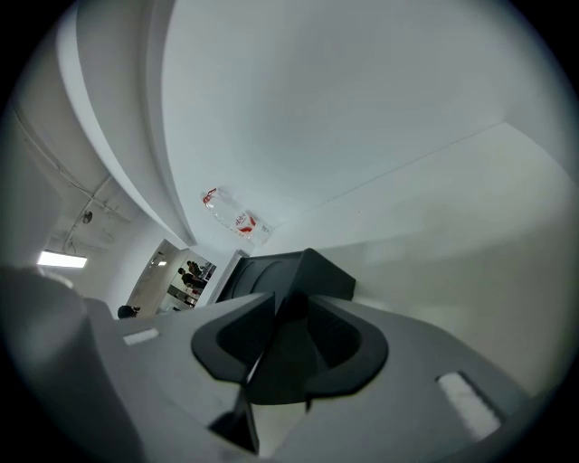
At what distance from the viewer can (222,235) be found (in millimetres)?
965

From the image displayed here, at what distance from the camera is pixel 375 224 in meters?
0.176

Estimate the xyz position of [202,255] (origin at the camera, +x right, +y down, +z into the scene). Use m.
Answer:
(-2.022, 0.610, 2.761)

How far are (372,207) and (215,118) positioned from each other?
370 millimetres

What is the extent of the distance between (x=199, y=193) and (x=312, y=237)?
586mm

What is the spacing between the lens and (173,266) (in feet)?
12.394

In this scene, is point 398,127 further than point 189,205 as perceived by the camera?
No

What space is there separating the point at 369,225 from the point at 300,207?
0.737 ft

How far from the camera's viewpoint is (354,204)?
0.239 metres

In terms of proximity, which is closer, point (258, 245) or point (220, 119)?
point (220, 119)

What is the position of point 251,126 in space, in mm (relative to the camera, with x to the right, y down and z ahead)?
(-81, -208, 233)

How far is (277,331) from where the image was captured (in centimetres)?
9.7

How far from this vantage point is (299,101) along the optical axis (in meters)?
0.170

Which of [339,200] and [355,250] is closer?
[355,250]

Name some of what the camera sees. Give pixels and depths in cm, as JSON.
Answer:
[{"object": "box", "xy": [308, 269], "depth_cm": 12.2}]

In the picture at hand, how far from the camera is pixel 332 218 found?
0.273 m

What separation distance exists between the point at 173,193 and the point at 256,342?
40.65 inches

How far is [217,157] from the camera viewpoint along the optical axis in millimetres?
337
